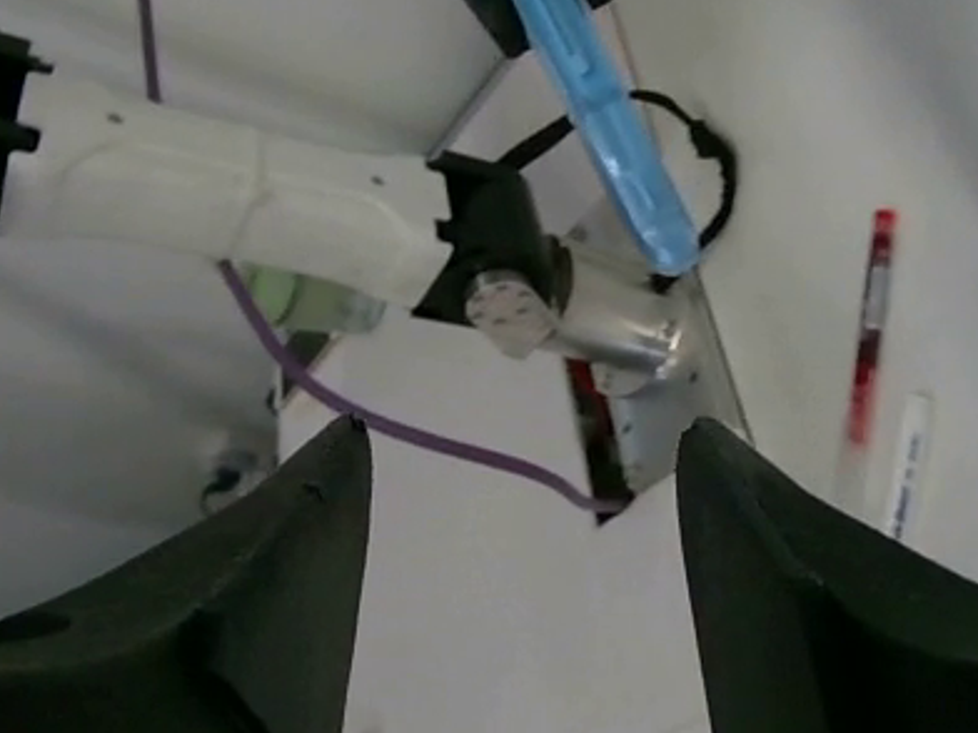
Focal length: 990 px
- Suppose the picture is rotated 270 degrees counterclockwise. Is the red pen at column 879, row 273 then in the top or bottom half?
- Bottom.
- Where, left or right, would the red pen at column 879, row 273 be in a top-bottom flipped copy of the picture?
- Right.
